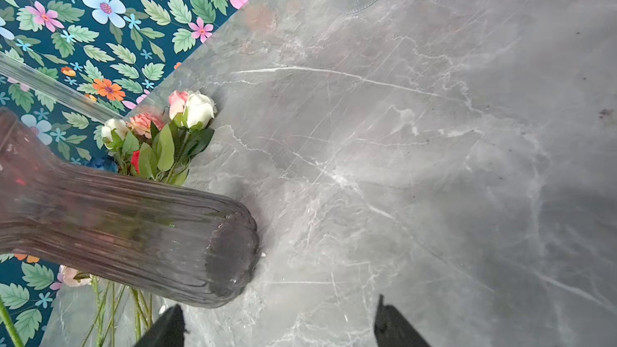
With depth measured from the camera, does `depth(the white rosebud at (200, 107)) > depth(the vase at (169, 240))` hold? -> yes
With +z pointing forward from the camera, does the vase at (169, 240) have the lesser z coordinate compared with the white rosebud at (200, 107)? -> yes
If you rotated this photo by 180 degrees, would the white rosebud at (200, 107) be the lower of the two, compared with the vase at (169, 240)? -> yes
